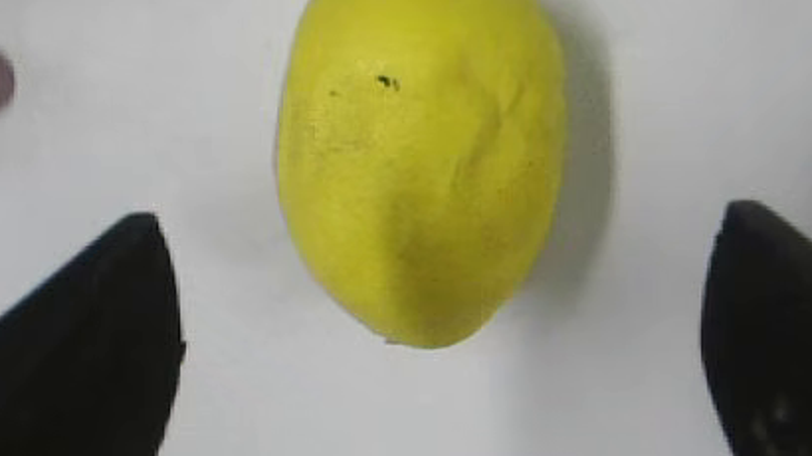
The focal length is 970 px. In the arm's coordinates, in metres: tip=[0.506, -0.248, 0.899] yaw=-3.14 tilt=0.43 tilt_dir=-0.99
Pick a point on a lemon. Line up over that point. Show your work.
Lemon: at (422, 145)
Spot straight below the gripper: (512, 205)
Gap right in the image ≈ -0.015 m
Gap up in the image ≈ 0.011 m
Image right, in the arm's axes = (cos(yaw), sin(yaw)) = (cos(-3.14), sin(-3.14)) = (-1.000, -0.002)
Image up, in the arm's axes = (-sin(yaw), cos(yaw)) = (0.002, -1.000)
Move = gap right × image right + gap up × image up = -0.015 × (-1.000, -0.002) + 0.011 × (0.002, -1.000) = (0.015, -0.011) m
Goal = tip + move = (0.506, -0.248) + (0.015, -0.011) = (0.521, -0.259) m
Length of the move = √(0.015² + (-0.011)²) = 0.019 m
Already lined up (within 0.02 m)? 0.019 < 0.02, so yes
